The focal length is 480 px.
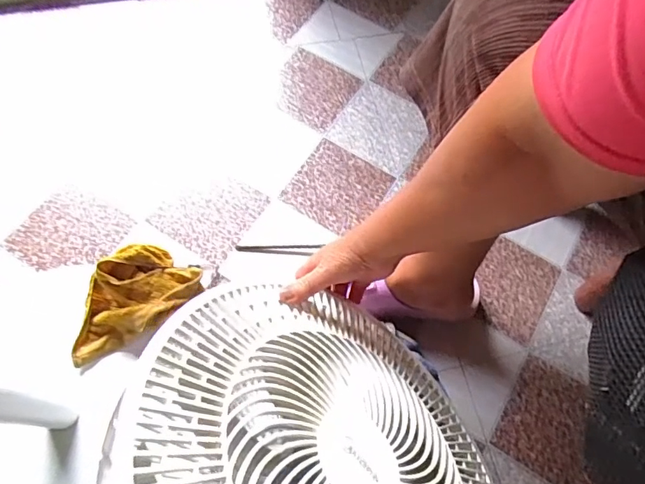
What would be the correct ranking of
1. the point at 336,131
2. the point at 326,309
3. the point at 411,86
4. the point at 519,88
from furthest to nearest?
the point at 336,131 > the point at 326,309 > the point at 411,86 > the point at 519,88

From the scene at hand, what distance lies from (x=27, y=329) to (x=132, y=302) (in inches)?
6.54

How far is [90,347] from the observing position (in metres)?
0.57

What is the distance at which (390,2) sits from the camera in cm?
87.7

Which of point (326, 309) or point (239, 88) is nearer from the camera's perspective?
point (326, 309)

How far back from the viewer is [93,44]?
2.790ft

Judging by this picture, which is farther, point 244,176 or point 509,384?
point 244,176

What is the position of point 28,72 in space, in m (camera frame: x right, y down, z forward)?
(-0.520, -0.300, 0.848)

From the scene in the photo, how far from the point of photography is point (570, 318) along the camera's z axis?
681 millimetres

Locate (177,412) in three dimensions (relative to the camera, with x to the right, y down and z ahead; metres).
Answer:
(-0.103, 0.120, 0.339)

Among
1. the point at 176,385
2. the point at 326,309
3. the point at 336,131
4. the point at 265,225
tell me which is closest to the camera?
the point at 176,385

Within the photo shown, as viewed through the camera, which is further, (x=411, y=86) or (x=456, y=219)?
(x=411, y=86)

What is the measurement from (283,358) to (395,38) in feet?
2.16

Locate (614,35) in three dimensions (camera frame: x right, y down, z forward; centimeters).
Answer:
(12.1, -8.6, 19.9)

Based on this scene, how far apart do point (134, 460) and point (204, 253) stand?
16.00 inches

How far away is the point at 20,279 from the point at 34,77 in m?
0.41

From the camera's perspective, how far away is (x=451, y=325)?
65.1 cm

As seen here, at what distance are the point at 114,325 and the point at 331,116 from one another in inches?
18.30

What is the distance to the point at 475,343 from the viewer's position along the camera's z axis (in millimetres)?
654

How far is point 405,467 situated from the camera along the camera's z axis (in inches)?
16.95

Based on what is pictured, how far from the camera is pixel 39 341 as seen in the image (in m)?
0.60

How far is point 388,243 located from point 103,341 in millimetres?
371

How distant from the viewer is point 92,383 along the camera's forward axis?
569 mm
